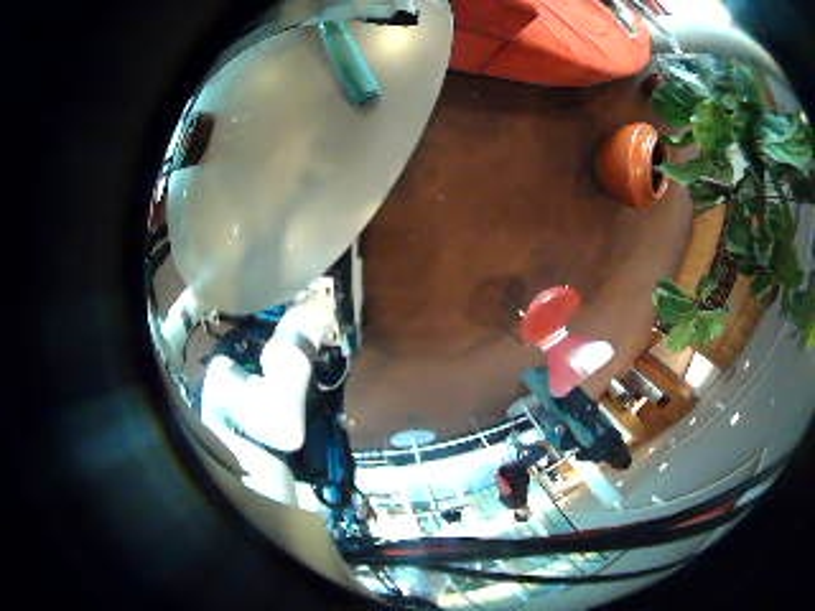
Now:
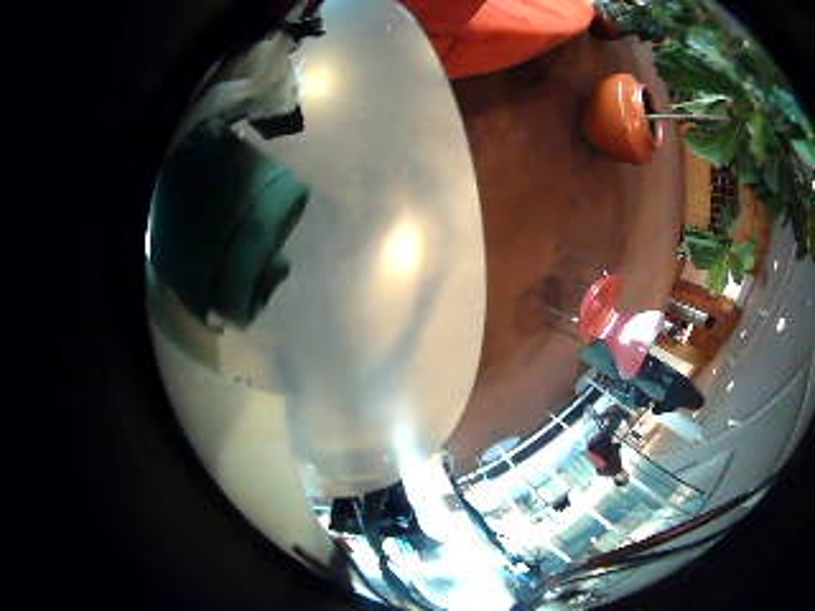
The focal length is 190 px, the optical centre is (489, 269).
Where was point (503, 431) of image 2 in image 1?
[420, 421]
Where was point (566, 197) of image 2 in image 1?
[557, 213]
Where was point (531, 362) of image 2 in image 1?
[471, 356]
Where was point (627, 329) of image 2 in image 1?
[573, 354]
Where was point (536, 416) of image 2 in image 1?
[460, 420]
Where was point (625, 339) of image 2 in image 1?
[566, 362]
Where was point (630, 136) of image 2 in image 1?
[631, 177]
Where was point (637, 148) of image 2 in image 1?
[636, 193]
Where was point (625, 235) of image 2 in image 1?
[605, 278]
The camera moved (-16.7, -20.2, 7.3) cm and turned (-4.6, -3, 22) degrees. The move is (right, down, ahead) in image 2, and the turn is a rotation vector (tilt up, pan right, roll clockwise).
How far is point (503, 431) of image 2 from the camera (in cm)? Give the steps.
Match in image 1: (420, 421)
Lens distortion: too large to triangulate
Depth ≈ 184.7 cm
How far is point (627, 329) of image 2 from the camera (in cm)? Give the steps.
Match in image 1: (573, 354)
Lens distortion: too large to triangulate
Depth ≈ 101.5 cm
